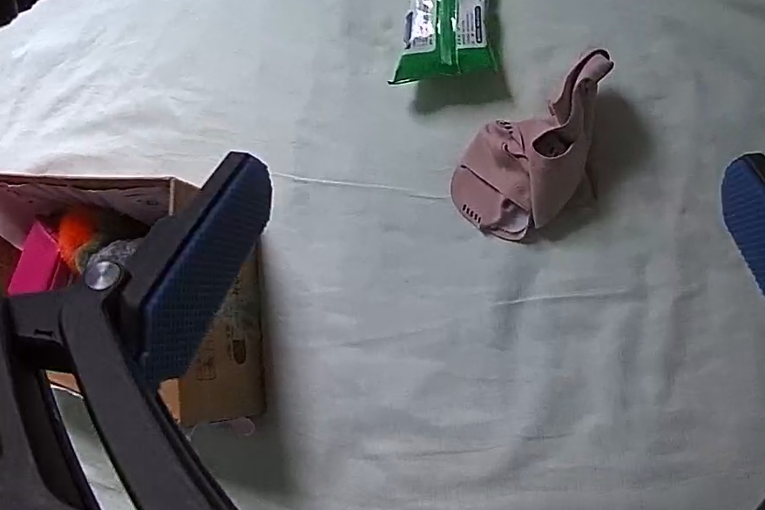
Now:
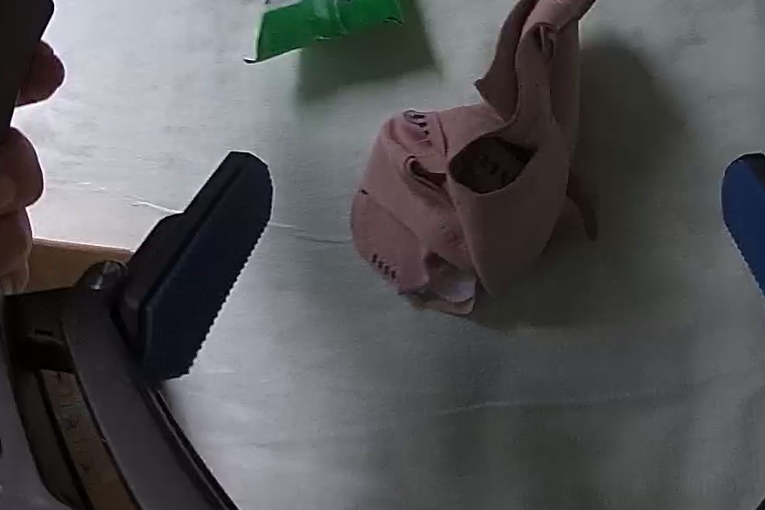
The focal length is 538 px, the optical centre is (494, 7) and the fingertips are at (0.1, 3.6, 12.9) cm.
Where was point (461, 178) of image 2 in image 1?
[535, 153]
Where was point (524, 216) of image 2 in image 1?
[563, 179]
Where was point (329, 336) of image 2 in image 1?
[421, 260]
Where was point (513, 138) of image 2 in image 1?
[564, 134]
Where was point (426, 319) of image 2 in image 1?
[492, 244]
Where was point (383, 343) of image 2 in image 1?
[461, 261]
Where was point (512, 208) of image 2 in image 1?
[559, 173]
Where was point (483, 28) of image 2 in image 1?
[541, 80]
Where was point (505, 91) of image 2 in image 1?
[565, 110]
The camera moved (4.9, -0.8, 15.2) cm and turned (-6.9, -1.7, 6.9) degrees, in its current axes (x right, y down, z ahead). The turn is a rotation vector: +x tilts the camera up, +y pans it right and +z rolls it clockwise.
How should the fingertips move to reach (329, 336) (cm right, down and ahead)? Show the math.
Same point in image 1: (421, 260)
Lens distortion: too large to triangulate
Estimated depth ≈ 18.1 cm
Right of the camera ≈ -6.7 cm
Down from the camera ≈ 13.4 cm
Offset = (right, down, depth) − fingertips = (-6.7, 13.4, 18.1) − (0.1, 3.6, 12.9) = (-6.8, 9.8, 5.2) cm
Would closing now pinch that exact spot? no
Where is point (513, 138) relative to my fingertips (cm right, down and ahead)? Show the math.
Same point in image 1: (564, 134)
Lens distortion: small
Corrected for the turn = (564, 134) rotated by (6.9, 1.7, -6.9) degrees = (589, 58)
Shift in y = 58 − 138 = -80 px
Pixels from centre = 58 − 7 = 51 px
Depth = (focal length × move down − pixels from centre × move ahead) ÷ shift = (538 × (-0.8) − 51 × 15.2) ÷ (-80) = (-430.4 − 775.2) ÷ (-80) = -1205.6 ÷ (-80) = 15.1 cm
Right of the camera = (x − centre x) × depth ÷ focal length = (513 − 494) × 15.1 ÷ 538 = 0.5 cm
Down from the camera = (y − centre y) × depth ÷ focal length = (138 − 7) × 15.1 ÷ 538 = 3.7 cm
Offset = (right, down, depth) − fingertips = (0.5, 3.7, 15.1) − (0.1, 3.6, 12.9) = (0.4, 0.1, 2.2) cm
Would closing now pinch that exact spot? no
